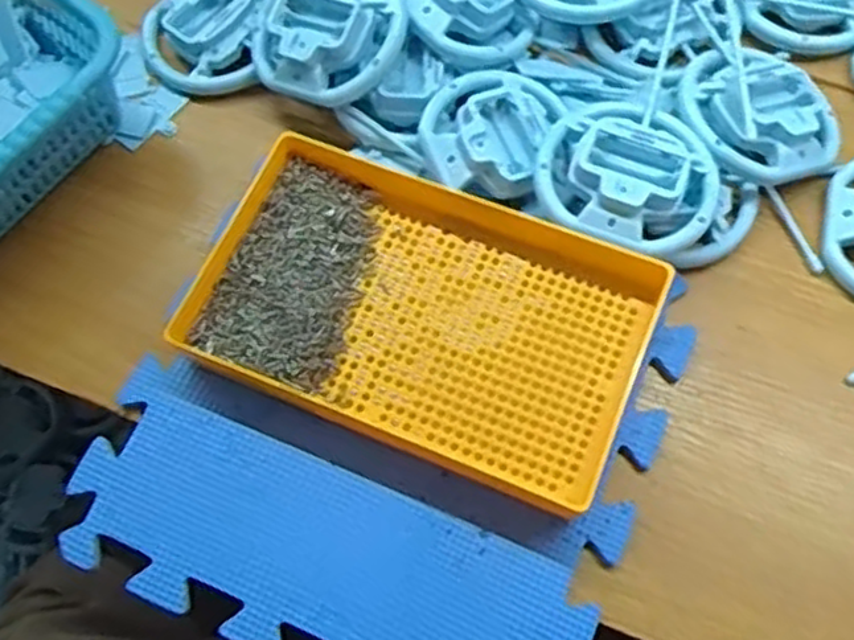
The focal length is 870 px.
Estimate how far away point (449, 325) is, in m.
0.475
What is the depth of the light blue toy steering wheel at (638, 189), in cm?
50.5
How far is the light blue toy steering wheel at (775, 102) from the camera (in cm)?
53.1
